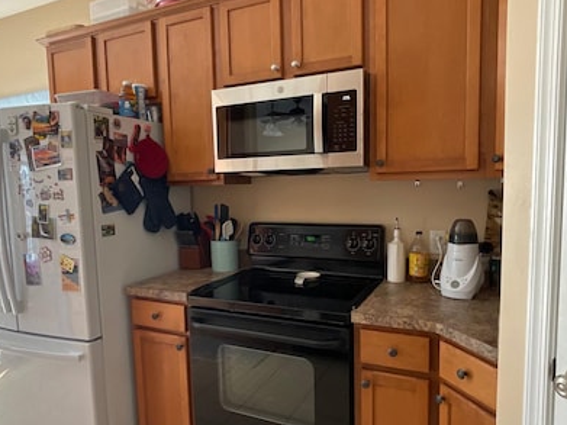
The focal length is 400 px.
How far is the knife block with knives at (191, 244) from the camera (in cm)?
228.5
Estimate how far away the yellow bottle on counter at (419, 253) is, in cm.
182.9
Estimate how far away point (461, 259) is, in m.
1.553
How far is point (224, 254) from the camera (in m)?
2.223
